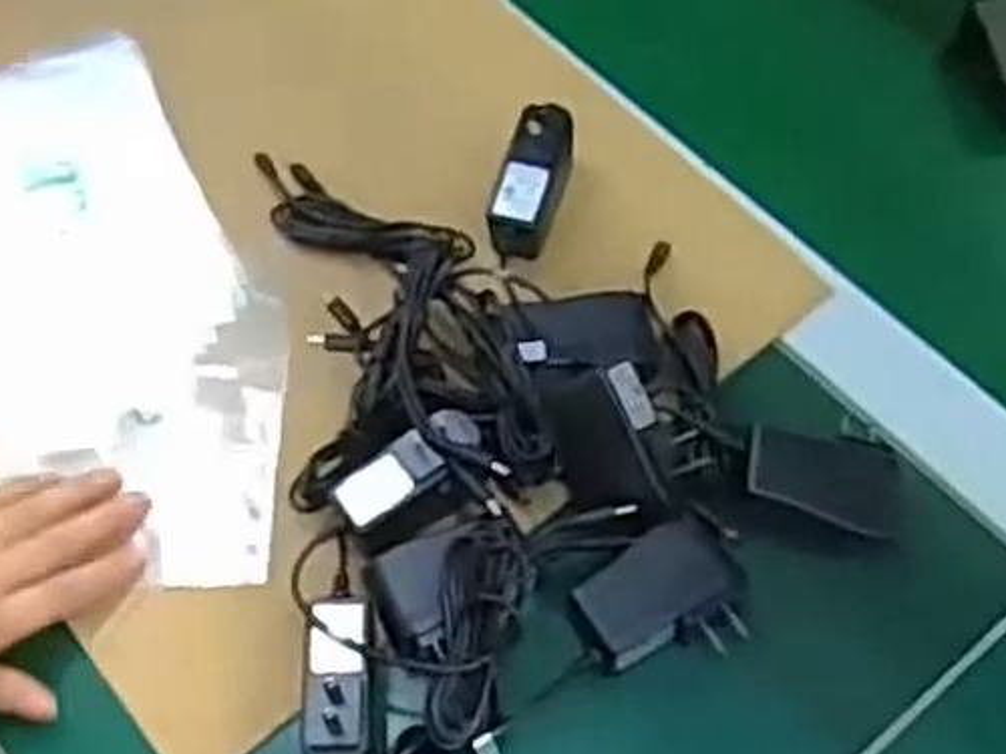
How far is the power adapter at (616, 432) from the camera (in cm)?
63.2
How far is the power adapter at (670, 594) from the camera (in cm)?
62.2
